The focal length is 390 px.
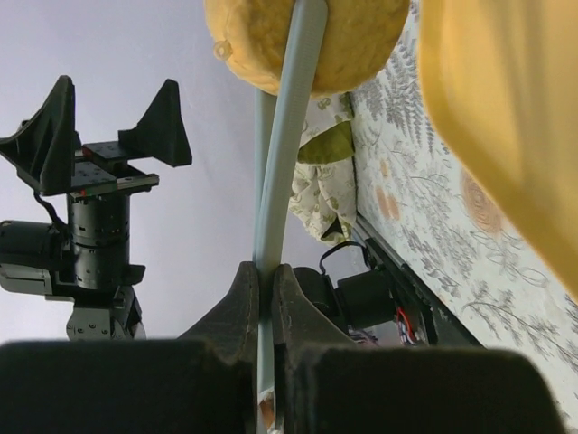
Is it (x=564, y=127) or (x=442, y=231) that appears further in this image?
(x=442, y=231)

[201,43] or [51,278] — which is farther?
[201,43]

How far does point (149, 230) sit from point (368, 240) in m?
0.432

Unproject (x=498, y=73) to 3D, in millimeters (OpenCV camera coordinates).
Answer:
(85, -58, 163)

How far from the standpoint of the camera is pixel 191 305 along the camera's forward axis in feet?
2.625

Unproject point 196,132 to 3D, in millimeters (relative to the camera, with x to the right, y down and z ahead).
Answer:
(-168, -152, 700)

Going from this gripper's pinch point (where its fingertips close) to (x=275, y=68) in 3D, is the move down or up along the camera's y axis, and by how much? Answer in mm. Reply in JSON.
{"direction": "up", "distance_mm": 66}

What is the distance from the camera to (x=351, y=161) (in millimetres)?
508

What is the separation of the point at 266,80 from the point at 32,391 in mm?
112

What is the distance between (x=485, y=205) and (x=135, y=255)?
0.689 metres

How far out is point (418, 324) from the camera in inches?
15.11

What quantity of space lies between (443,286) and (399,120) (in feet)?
0.440

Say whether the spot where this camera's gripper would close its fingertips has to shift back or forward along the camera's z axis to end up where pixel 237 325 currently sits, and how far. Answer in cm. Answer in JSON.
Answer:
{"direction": "back", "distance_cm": 6.6}

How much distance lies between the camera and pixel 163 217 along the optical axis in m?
0.741

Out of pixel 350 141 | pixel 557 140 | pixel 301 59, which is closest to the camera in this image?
pixel 301 59

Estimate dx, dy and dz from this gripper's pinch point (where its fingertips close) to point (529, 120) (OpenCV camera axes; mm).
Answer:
(99, -57, 4)

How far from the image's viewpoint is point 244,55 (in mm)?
121

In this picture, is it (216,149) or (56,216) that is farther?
(216,149)

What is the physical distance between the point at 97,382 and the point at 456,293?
29.9cm

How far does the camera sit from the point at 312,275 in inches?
18.10

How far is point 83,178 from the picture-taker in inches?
12.49

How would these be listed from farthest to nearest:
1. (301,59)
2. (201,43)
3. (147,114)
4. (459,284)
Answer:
(201,43) → (147,114) → (459,284) → (301,59)

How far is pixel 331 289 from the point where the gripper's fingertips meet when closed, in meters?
0.331

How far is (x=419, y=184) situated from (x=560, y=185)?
15.5cm

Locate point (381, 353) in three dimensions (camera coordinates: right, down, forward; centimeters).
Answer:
(0.8, 1.1, 3.3)

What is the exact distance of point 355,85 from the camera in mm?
132

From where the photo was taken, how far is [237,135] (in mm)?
710
